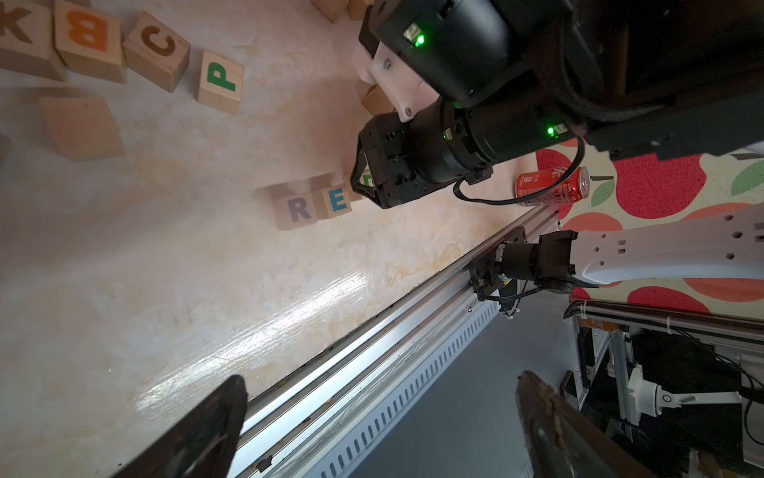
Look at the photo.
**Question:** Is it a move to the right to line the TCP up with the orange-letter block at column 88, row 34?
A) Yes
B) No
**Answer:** B) No

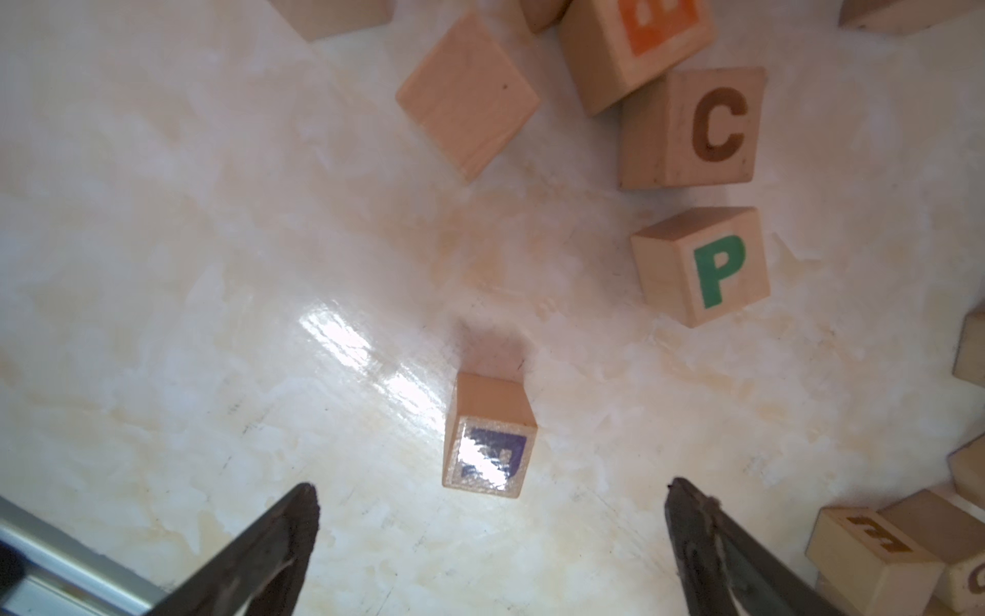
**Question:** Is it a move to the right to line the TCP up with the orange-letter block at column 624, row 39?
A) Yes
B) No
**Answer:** A) Yes

